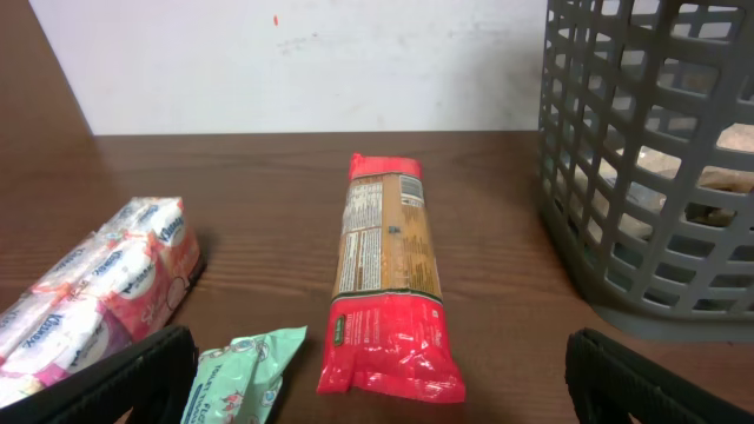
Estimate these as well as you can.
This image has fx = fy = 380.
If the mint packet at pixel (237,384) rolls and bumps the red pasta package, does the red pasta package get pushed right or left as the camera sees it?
right
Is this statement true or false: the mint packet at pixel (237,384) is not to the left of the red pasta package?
false
